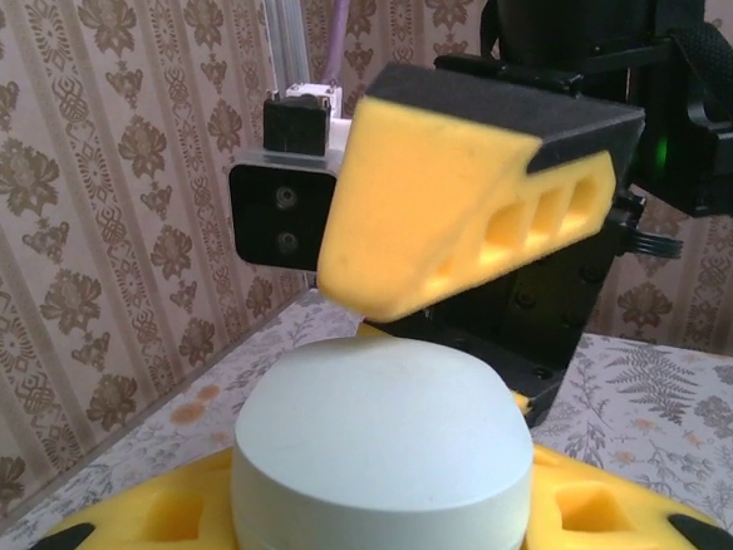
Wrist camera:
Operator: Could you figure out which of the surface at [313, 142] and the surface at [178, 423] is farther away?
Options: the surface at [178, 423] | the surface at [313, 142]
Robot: the surface at [178, 423]
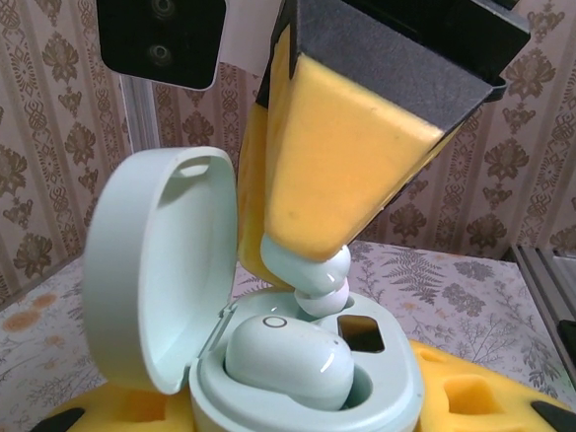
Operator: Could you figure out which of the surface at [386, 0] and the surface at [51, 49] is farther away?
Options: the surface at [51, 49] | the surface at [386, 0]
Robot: the surface at [51, 49]
